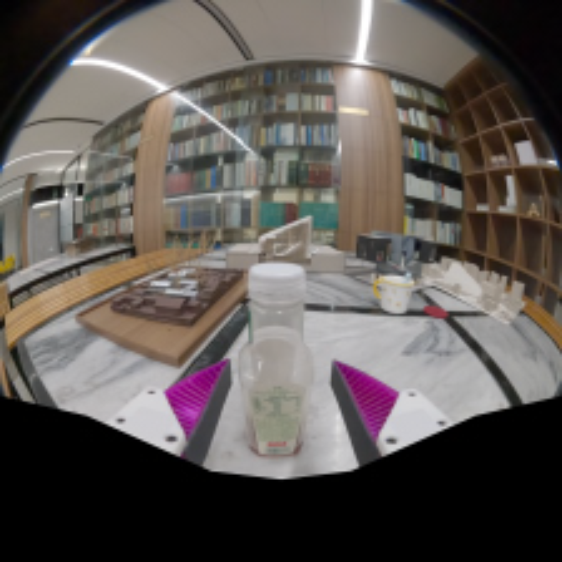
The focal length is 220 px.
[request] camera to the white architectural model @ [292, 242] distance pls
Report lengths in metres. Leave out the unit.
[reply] 1.038
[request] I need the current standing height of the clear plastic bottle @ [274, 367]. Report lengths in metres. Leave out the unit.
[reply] 0.206
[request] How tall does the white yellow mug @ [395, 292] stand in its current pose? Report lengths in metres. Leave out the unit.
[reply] 0.092
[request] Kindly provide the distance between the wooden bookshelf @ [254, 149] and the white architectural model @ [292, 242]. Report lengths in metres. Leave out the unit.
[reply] 1.833
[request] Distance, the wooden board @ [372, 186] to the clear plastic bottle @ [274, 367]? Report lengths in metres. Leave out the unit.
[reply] 2.465
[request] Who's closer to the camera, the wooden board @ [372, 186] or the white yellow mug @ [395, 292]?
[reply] white yellow mug
